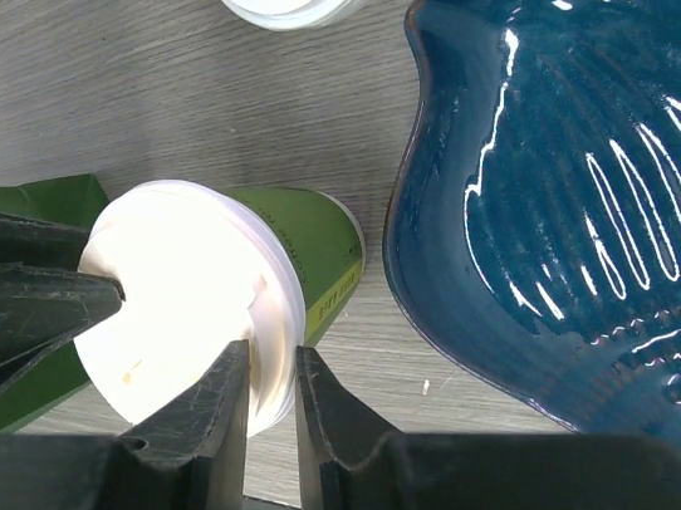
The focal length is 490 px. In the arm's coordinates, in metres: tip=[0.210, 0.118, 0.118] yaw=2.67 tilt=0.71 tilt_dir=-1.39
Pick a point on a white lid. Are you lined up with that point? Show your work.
White lid: pixel (179, 290)
Going straight down, the gripper lands at: (321, 321)
Offset right in the picture: about -0.026 m
Offset up in the picture: about 0.020 m
Picture right, in the arm's axes = (cos(yaw), sin(yaw)) = (cos(2.67), sin(2.67)) = (-0.891, 0.454)
Picture up, in the arm's axes = (-sin(yaw), cos(yaw)) = (-0.454, -0.891)
Move = offset right * picture right + offset up * picture up = -0.026 * (-0.891, 0.454) + 0.020 * (-0.454, -0.891) = (0.014, -0.030) m
Goal = tip + move = (0.210, 0.118) + (0.014, -0.030) = (0.224, 0.088) m
Distance to move = sqrt(0.014^2 + (-0.030)^2) = 0.033 m
Lined up (within 0.02 m)? 0.033 >= 0.02, so no
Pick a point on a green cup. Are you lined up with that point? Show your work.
Green cup: pixel (318, 240)
Going straight down, the gripper lands at: (321, 321)
Offset right in the picture: about -0.003 m
Offset up in the picture: about 0.029 m
Picture right, in the arm's axes = (cos(yaw), sin(yaw)) = (cos(2.67), sin(2.67)) = (-0.891, 0.454)
Picture up, in the arm's axes = (-sin(yaw), cos(yaw)) = (-0.454, -0.891)
Move = offset right * picture right + offset up * picture up = -0.003 * (-0.891, 0.454) + 0.029 * (-0.454, -0.891) = (-0.010, -0.027) m
Goal = tip + move = (0.210, 0.118) + (-0.010, -0.027) = (0.200, 0.091) m
Distance to move = sqrt((-0.010)^2 + (-0.027)^2) = 0.029 m
Lined up (within 0.02 m)? 0.029 >= 0.02, so no
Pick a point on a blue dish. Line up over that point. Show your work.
Blue dish: pixel (543, 214)
Going straight down, the gripper lands at: (321, 321)
Offset right in the picture: about 0.067 m
Offset up in the picture: about 0.036 m
Picture right, in the arm's axes = (cos(yaw), sin(yaw)) = (cos(2.67), sin(2.67)) = (-0.891, 0.454)
Picture up, in the arm's axes = (-sin(yaw), cos(yaw)) = (-0.454, -0.891)
Move = offset right * picture right + offset up * picture up = 0.067 * (-0.891, 0.454) + 0.036 * (-0.454, -0.891) = (-0.076, -0.002) m
Goal = tip + move = (0.210, 0.118) + (-0.076, -0.002) = (0.134, 0.116) m
Distance to move = sqrt((-0.076)^2 + (-0.002)^2) = 0.076 m
Lined up to begin with (within 0.02 m)? 0.076 >= 0.02, so no
